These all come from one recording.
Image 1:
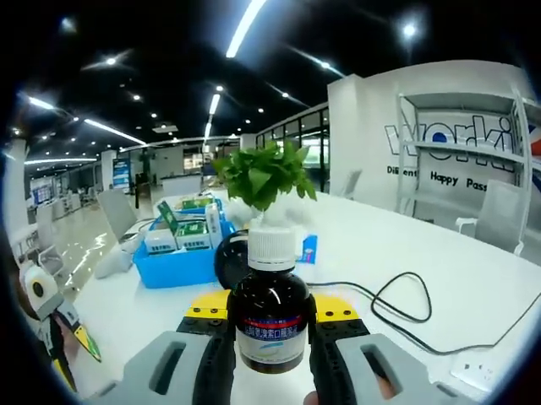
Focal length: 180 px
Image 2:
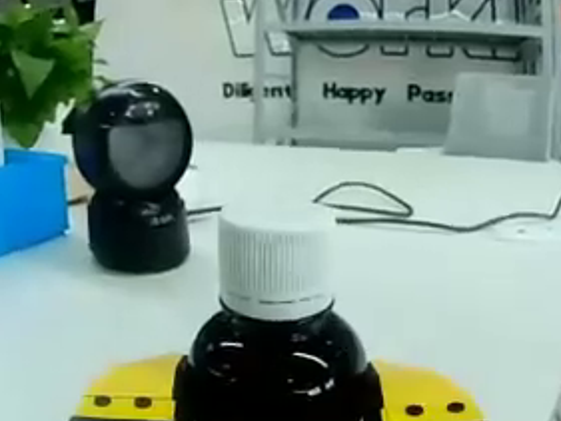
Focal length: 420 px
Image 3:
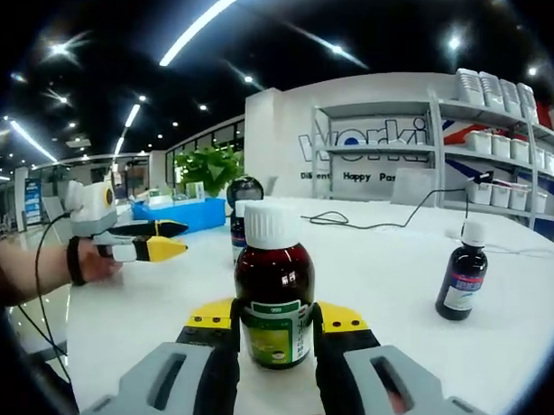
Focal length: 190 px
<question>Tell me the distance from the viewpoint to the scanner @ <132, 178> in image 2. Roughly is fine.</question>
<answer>0.3m</answer>
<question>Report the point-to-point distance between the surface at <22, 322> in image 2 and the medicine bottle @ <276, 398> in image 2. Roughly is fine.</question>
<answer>0.2m</answer>
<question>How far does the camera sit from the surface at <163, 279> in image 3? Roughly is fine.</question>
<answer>0.2m</answer>
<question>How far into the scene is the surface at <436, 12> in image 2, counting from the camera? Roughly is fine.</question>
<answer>2.2m</answer>
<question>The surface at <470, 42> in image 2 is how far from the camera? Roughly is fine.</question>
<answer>2.2m</answer>
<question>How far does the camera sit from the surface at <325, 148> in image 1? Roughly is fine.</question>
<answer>4.0m</answer>
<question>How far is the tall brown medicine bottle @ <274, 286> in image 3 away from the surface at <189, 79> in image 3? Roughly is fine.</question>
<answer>3.8m</answer>
